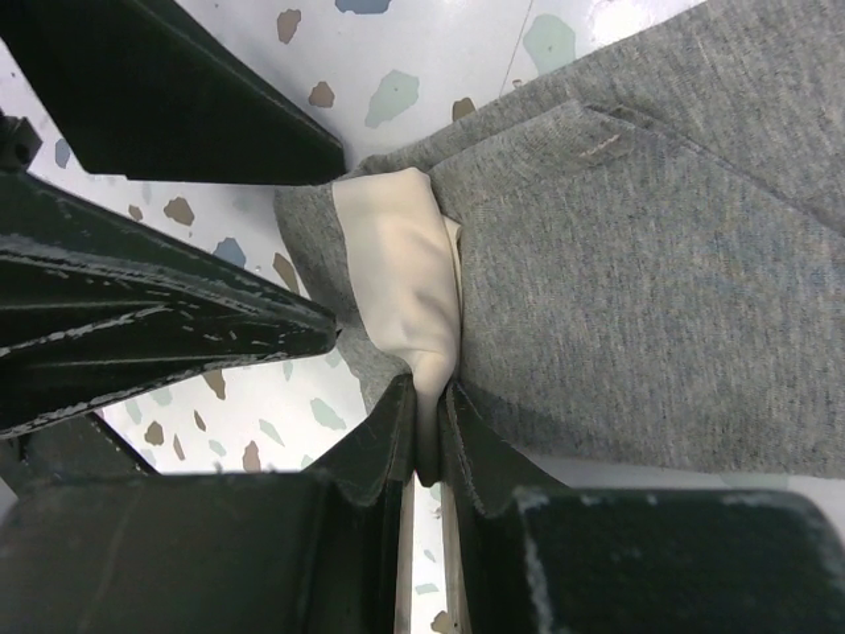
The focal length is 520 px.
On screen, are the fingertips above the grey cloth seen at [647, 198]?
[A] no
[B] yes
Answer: [A] no
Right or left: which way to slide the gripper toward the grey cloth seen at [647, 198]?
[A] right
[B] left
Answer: [A] right
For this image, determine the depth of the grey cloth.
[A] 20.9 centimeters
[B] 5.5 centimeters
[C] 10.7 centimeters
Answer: [C] 10.7 centimeters
